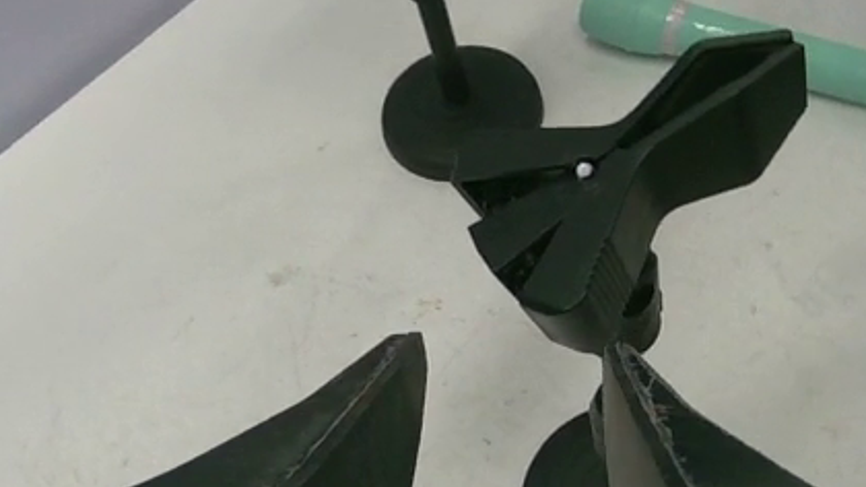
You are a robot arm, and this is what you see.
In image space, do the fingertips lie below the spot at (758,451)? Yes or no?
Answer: no
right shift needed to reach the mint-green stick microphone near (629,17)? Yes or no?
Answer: yes
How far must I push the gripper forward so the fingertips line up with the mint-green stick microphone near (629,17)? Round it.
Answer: around 38 centimeters
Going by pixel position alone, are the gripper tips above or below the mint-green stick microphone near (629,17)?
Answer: below
